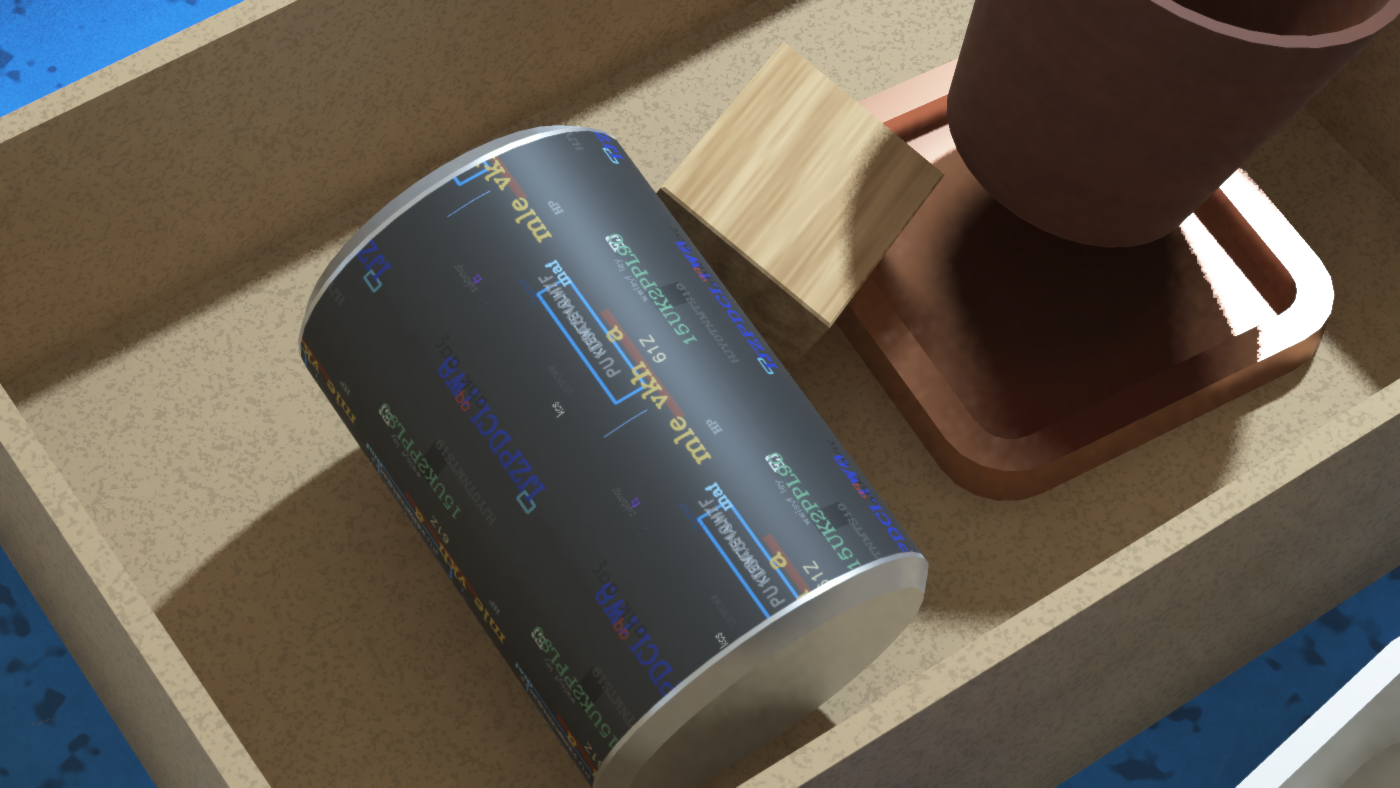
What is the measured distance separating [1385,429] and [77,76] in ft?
1.00

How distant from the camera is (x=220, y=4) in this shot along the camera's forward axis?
0.69m

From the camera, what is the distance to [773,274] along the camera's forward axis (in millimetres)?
589

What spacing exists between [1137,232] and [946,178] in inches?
2.18

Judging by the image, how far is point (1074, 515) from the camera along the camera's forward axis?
61.0 centimetres

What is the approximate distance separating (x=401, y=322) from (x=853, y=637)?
10.0 centimetres

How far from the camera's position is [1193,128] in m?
0.58

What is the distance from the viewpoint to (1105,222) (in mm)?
609

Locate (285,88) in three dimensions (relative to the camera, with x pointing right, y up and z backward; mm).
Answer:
(-84, 62, -606)

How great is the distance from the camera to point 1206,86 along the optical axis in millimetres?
565

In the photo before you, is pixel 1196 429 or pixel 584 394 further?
pixel 1196 429

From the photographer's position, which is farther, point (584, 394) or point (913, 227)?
point (913, 227)

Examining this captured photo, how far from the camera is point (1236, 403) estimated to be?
0.63 meters

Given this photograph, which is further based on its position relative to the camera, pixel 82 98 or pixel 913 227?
pixel 913 227

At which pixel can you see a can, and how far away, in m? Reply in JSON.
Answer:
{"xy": [607, 458], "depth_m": 0.523}

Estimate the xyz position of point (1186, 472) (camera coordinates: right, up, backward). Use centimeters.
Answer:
(10.1, -1.6, -61.7)

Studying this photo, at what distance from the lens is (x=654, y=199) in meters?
0.56

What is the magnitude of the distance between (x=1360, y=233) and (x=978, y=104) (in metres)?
0.10
